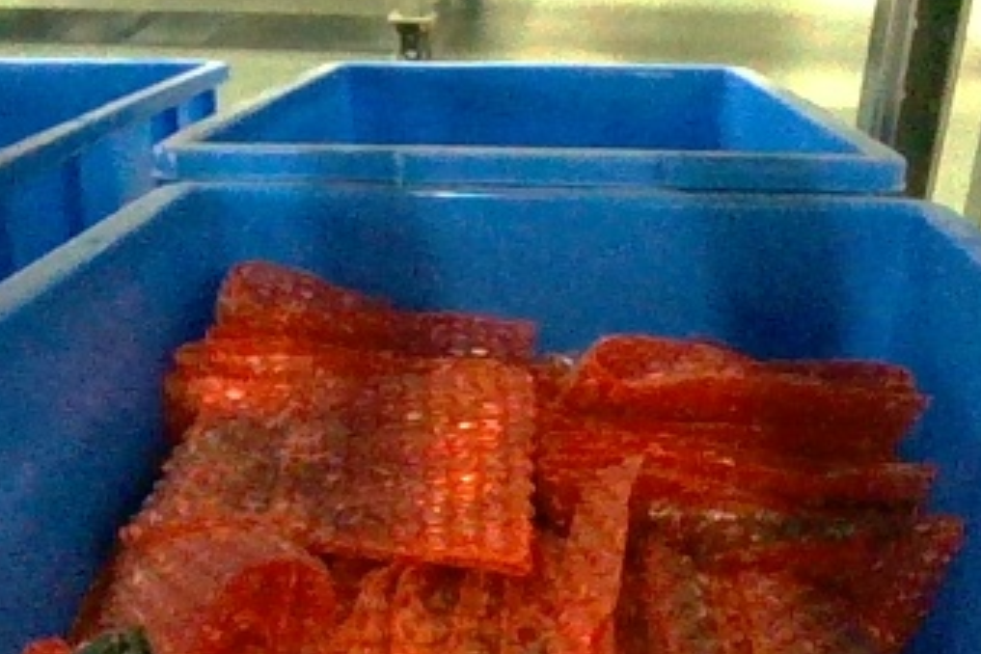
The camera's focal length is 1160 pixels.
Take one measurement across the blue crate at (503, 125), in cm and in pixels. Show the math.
Real span ≈ 35.1 cm
Edges: (210, 121), (858, 131)
Span in the image = √((858 − 210)² + (131 − 121)²) = 648 px
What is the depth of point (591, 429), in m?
0.434
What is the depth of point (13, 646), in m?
0.346
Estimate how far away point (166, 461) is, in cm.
46.5
